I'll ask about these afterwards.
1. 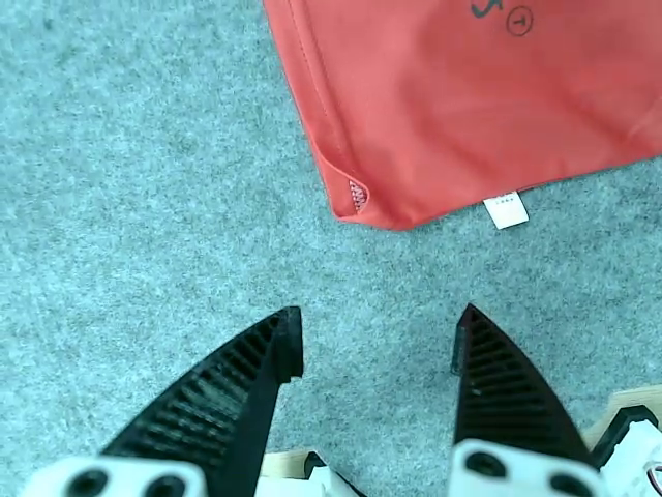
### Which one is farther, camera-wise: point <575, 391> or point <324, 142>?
point <575, 391>

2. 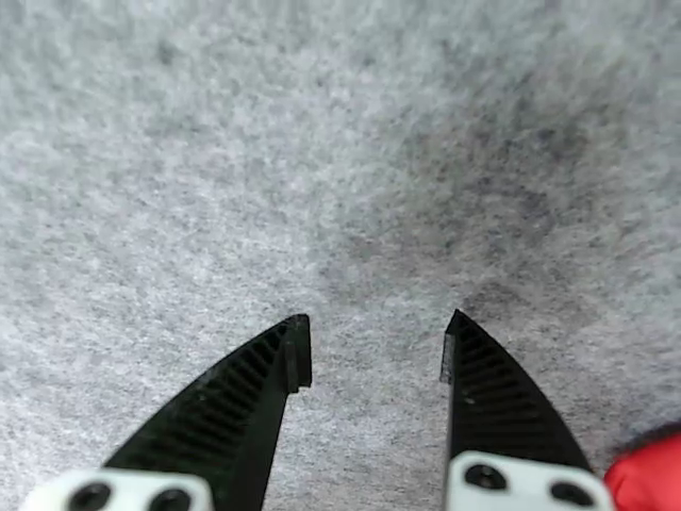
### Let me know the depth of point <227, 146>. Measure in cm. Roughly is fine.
10

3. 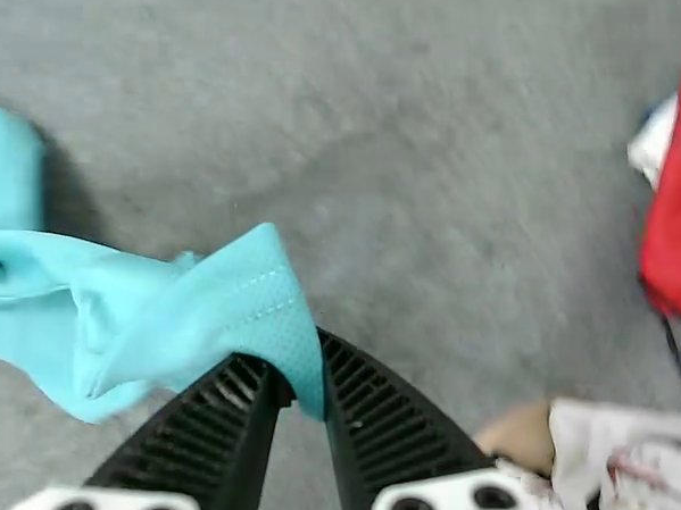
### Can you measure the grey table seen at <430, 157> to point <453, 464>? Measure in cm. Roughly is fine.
29

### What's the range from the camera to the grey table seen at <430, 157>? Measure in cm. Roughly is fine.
35

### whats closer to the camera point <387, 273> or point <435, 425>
point <435, 425>

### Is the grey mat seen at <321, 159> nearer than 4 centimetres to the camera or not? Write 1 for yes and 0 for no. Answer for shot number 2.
0

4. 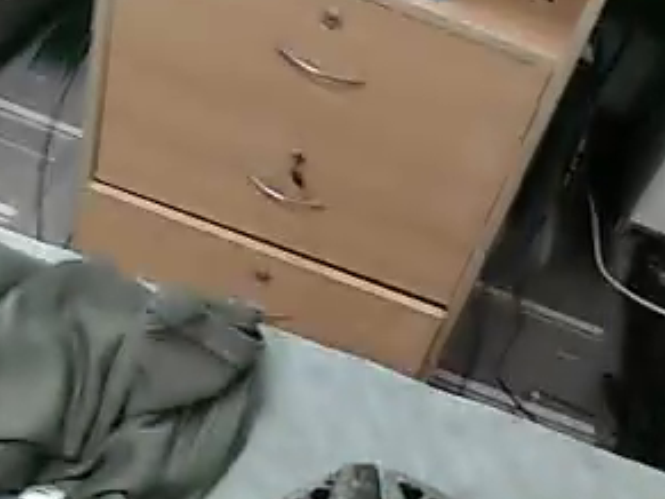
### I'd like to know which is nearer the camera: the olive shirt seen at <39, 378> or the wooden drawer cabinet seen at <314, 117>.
olive shirt

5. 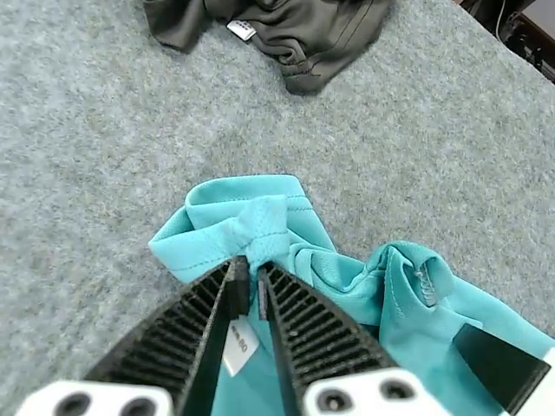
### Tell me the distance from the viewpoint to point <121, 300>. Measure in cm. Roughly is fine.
18

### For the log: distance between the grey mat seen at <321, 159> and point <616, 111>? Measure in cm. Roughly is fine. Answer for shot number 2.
6

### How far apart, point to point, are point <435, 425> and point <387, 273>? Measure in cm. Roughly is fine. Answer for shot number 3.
24

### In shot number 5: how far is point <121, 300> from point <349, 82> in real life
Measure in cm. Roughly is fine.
20

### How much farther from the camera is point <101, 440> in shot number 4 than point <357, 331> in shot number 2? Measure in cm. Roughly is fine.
38

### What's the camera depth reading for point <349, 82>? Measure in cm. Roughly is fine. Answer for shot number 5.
27

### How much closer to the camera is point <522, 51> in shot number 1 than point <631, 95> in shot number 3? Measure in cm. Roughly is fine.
17

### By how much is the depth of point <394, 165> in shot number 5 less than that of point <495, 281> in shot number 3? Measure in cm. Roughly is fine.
8

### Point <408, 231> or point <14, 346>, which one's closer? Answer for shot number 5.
point <14, 346>

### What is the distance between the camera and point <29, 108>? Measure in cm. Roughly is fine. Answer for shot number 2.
10

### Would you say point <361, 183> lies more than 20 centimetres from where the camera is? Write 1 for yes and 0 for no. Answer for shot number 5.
1

